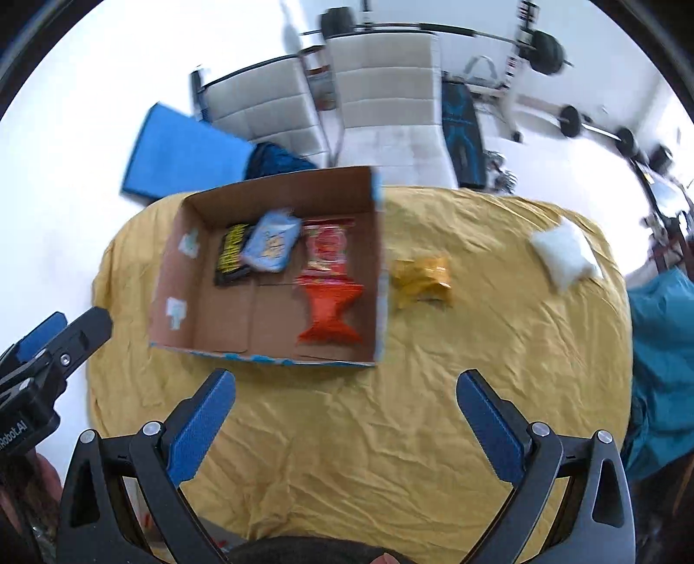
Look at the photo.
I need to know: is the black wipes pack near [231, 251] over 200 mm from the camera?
Yes
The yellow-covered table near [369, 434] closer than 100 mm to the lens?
No
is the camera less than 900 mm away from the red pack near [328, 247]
Yes
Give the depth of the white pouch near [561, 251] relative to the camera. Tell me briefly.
About 289 mm from the camera.
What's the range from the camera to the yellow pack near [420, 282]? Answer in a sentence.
It's about 346 mm away.
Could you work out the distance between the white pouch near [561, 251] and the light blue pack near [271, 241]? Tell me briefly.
430 mm or so.
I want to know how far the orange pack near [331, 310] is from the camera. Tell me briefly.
Maybe 345 mm.
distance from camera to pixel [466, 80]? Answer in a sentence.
I'd estimate 1285 mm.
